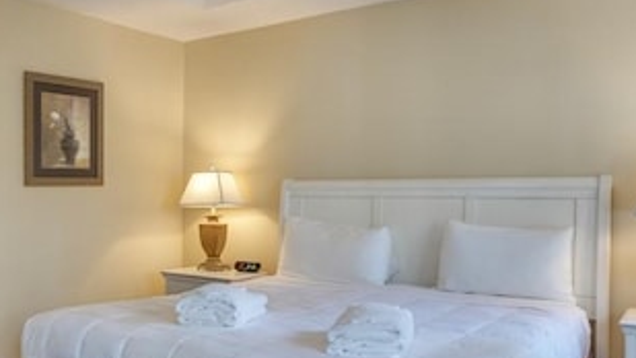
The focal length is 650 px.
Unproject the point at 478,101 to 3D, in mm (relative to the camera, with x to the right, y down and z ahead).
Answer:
(977, -474, 4168)

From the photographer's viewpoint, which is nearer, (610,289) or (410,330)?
(410,330)

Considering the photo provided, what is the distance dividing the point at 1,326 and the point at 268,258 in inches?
77.9

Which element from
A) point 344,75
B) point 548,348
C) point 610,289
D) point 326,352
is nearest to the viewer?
point 326,352

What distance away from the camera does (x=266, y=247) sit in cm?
503

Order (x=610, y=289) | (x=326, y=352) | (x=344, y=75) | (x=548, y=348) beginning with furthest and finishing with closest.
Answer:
(x=344, y=75) → (x=610, y=289) → (x=548, y=348) → (x=326, y=352)

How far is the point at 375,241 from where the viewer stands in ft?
13.2

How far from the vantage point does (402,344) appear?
7.43 feet

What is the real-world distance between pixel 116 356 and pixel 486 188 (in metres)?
2.40

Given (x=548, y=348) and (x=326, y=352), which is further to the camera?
(x=548, y=348)

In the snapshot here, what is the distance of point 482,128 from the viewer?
415 centimetres

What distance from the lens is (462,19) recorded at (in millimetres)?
4218

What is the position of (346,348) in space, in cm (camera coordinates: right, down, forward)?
(9, 59, 223)

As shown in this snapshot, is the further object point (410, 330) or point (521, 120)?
point (521, 120)

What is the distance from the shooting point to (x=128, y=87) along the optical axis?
5.00m

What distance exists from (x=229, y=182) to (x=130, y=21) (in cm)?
143

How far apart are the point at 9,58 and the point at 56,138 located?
623mm

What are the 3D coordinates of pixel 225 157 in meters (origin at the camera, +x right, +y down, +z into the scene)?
(-0.77, -0.17, 5.24)

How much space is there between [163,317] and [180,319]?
18 centimetres

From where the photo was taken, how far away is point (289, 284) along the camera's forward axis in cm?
395

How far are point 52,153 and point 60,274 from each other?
34.2 inches

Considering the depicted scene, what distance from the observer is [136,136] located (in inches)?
200

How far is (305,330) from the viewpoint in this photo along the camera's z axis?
8.73 feet
